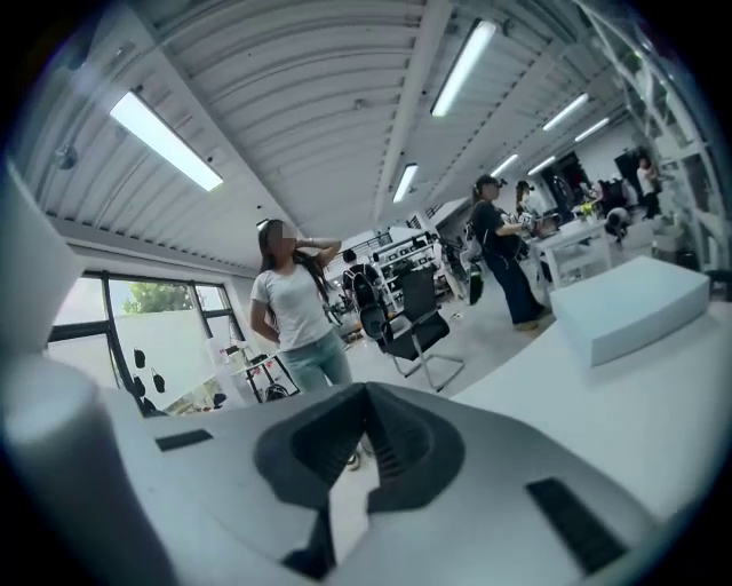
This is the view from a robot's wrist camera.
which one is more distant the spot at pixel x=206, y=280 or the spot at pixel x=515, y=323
Between the spot at pixel x=206, y=280 and the spot at pixel x=515, y=323, the greater distance from the camera belongs to the spot at pixel x=206, y=280.
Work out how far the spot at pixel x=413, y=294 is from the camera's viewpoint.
The estimated depth of the spot at pixel x=413, y=294 from the camera is 1.69 meters.
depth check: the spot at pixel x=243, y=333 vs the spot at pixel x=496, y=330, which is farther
Ranking the spot at pixel x=243, y=333 and the spot at pixel x=496, y=330 by depth, the farther comes out as the spot at pixel x=243, y=333.
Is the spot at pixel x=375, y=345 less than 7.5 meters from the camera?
Yep.
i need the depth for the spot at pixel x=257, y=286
The spot at pixel x=257, y=286 appears at a camera distance of 0.86 meters.
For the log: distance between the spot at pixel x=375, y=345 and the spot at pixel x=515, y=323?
In the real scene, the spot at pixel x=375, y=345 and the spot at pixel x=515, y=323 are separated by 2.41 meters, point to point.
